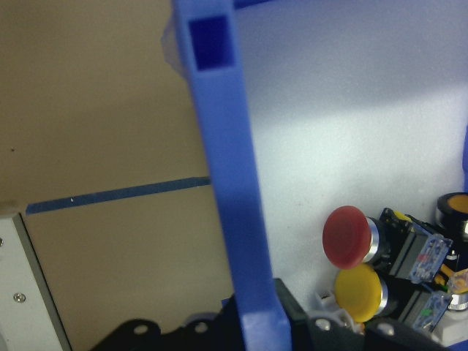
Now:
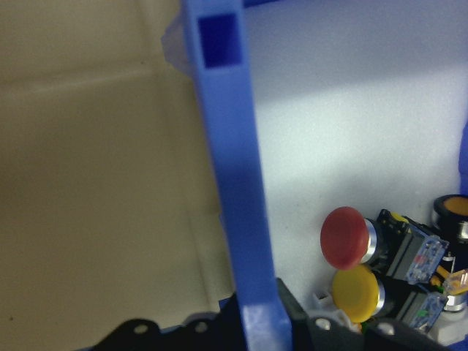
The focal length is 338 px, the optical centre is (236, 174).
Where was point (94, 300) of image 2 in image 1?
[93, 140]
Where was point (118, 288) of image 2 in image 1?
[118, 127]
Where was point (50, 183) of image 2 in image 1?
out of view
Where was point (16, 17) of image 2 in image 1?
out of view
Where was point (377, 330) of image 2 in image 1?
on the gripper
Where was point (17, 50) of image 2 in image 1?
out of view
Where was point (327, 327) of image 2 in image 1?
on the gripper
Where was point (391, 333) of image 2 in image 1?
on the gripper
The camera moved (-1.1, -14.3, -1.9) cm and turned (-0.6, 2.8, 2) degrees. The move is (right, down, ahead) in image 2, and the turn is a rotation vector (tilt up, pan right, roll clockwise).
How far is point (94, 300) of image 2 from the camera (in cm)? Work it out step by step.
In image 1: (93, 140)
Lens distortion: small
Without the rotation = (93, 140) rotated by (0.6, -2.8, -2) degrees = (72, 141)
Shift in y = 141 − 300 = -159 px
Pixels from centre = 141 − 174 = -33 px
Depth = (focal length × move down − pixels from centre × move ahead) / shift = (338 × (-14.3) − (-33) × (-1.9)) / (-159) = (-4833.4 − 62.7) / (-159) = -4896.1 / (-159) = 30.8 cm
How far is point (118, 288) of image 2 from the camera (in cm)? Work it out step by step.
In image 1: (118, 127)
Lens distortion: small
Without the rotation = (118, 127) rotated by (0.6, -2.8, -2) degrees = (97, 127)
Shift in y = 127 − 288 = -161 px
Pixels from centre = 127 − 174 = -47 px
Depth = (focal length × move down − pixels from centre × move ahead) / shift = (338 × (-14.3) − (-47) × (-1.9)) / (-161) = (-4833.4 − 89.3) / (-161) = -4922.7 / (-161) = 30.6 cm
